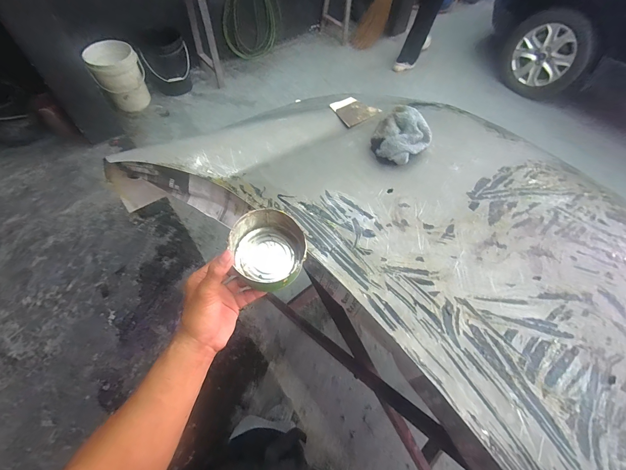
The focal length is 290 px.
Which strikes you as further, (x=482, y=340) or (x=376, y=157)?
(x=376, y=157)

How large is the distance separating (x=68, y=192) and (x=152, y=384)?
1.806 metres

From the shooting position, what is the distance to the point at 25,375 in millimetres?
1226

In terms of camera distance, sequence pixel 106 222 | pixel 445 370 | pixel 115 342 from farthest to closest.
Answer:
pixel 106 222 → pixel 115 342 → pixel 445 370

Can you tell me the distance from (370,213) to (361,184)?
0.274 ft

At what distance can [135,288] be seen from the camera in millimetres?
1409

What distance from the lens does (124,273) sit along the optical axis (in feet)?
4.715

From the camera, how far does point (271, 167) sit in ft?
2.249

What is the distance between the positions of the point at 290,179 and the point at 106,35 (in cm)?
203.7

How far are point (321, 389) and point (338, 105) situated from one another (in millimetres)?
1150

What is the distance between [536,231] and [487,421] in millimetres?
393

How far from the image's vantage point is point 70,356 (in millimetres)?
1277

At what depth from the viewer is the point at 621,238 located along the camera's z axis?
610 mm

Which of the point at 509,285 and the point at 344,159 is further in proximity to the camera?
the point at 344,159

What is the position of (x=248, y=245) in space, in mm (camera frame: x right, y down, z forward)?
(-96, 16, 427)

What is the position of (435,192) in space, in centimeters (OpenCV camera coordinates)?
(27.5, -9.5, 64.3)

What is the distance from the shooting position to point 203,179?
674 millimetres

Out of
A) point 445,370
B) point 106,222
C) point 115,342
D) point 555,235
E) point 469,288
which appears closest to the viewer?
point 445,370

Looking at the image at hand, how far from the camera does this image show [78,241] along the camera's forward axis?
1.545 metres

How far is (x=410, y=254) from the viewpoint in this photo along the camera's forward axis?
22.13 inches

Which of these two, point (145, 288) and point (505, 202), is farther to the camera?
point (145, 288)

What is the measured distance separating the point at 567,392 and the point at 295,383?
3.415ft

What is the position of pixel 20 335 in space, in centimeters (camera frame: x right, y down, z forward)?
(-131.3, 45.2, 128.9)
